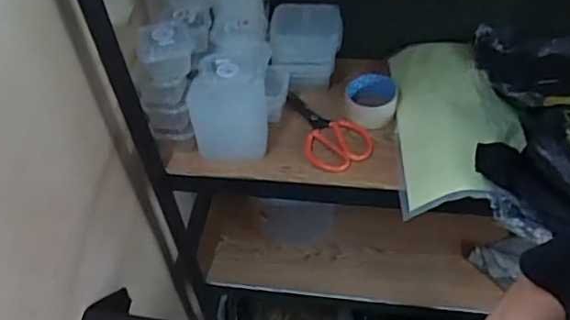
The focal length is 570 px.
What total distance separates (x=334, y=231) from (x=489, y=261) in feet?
1.051

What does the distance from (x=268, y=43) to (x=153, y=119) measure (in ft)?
0.739

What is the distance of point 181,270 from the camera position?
4.159 feet

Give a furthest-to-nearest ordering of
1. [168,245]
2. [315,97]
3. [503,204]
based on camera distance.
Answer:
[168,245]
[315,97]
[503,204]

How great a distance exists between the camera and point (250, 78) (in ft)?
2.725

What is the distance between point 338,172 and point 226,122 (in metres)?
0.189

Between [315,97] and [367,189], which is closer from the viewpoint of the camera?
[367,189]

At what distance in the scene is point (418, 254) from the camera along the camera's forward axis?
46.26 inches

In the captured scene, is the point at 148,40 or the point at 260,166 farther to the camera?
the point at 260,166

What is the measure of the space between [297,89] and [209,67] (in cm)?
20.9

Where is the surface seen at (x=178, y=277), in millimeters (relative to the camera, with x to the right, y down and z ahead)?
(-247, 272, 1289)

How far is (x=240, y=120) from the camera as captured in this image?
33.69 inches

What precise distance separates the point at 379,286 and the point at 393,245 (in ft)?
0.308

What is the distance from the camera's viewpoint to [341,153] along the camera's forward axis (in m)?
0.908

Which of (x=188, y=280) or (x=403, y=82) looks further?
(x=188, y=280)

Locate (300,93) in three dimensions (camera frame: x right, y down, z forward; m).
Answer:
(0.026, -0.116, 1.005)

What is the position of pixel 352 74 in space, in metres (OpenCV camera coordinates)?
(0.121, -0.153, 1.050)

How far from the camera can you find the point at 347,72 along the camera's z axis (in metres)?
1.054

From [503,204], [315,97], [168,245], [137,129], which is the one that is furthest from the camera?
[168,245]

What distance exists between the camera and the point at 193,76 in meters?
0.889

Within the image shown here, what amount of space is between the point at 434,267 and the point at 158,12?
72.1cm

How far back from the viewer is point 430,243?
3.865ft

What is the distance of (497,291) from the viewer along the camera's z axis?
1111 millimetres
